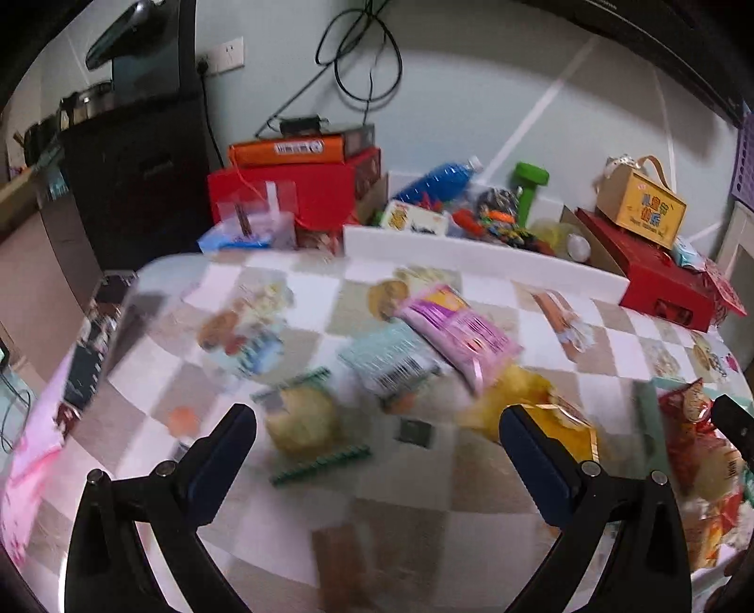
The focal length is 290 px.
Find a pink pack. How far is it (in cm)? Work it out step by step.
Position in the image: (460, 330)
Edge pixels: (438, 353), (478, 313)
Size in pixels = sqrt((478 - 438)**2 + (353 - 313)**2) = 57 px
Physical size ~ 4.6 cm
Depth = focal length * physical size / size in pixels = 290 * 4.6 / 57 = 23.4 cm
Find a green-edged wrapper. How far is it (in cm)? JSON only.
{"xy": [304, 420], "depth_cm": 17.7}
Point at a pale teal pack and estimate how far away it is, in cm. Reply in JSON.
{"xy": [389, 361], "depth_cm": 20.8}
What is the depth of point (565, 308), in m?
0.279
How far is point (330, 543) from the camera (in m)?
0.136
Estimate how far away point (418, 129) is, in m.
0.497
